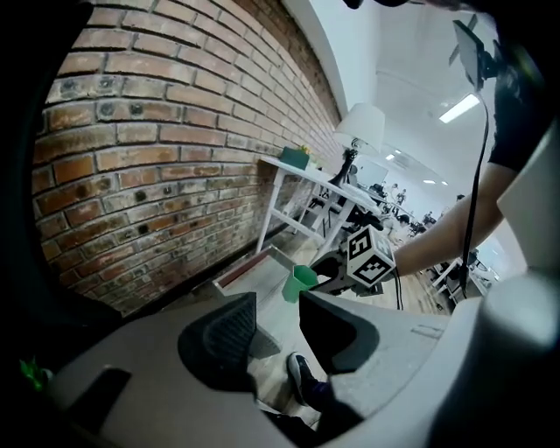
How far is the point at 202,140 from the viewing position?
365 millimetres

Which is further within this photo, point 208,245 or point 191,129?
point 208,245

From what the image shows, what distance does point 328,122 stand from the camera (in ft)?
3.546

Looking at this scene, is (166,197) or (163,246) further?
(163,246)

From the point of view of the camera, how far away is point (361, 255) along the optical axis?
0.201 meters

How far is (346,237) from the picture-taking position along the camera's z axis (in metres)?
1.929

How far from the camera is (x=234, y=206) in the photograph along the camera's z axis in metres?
0.689

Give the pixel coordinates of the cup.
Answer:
(302, 283)

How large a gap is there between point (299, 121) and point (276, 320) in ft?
3.535

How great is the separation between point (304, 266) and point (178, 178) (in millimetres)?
481

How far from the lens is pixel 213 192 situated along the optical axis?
52.4 centimetres

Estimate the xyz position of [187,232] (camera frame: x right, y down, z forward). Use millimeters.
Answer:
(-393, 27, 504)

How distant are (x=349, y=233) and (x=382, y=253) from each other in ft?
6.986

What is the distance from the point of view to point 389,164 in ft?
11.178

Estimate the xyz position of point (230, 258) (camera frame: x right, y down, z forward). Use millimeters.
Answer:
(-347, 232, 900)

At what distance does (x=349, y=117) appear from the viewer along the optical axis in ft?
1.287

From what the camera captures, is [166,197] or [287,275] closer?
[166,197]

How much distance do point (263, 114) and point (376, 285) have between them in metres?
0.751
